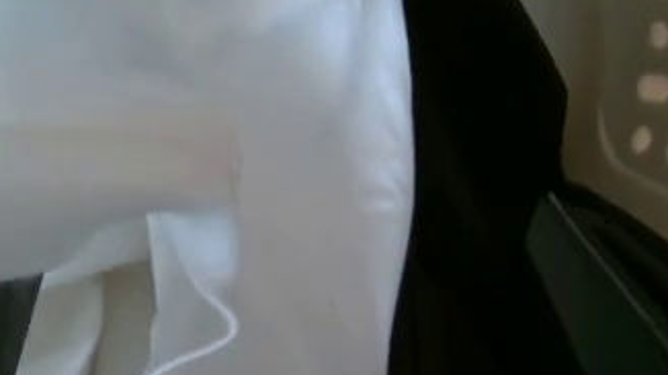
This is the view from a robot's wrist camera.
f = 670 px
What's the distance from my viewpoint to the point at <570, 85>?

Estimated at 456 millimetres.

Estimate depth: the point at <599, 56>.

Somewhere near 442 millimetres.

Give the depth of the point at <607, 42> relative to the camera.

The depth is 436 millimetres.

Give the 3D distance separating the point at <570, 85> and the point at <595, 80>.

About 14 millimetres apart.

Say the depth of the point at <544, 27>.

The depth is 452 millimetres.

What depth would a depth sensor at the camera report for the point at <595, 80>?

Roughly 449 millimetres.

